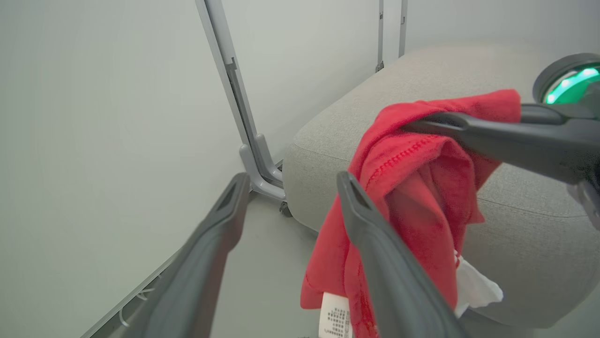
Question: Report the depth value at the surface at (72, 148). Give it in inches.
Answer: 16.6 in.

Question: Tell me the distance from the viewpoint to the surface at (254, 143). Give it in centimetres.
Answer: 81.0 cm.

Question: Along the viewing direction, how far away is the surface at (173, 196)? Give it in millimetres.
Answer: 610 mm.

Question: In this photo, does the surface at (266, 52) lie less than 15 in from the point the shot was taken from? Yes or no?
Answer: No.

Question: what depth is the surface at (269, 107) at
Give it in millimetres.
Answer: 827 mm.

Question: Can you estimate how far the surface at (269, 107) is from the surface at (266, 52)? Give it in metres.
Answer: 0.180 m.

